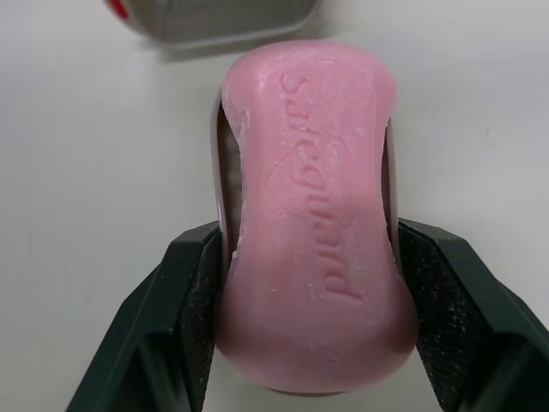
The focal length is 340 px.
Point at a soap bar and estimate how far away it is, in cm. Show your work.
Position in the image: (313, 214)
Edge pixels: (317, 41), (317, 392)
Apparent size = 392 - 41 = 351 px
Physical size ≈ 8.5 cm
Depth = focal length × physical size / apparent size = 340 × 8.5 / 351 = 8.2 cm
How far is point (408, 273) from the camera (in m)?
0.085
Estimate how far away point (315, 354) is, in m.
0.069
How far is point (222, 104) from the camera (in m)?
0.095
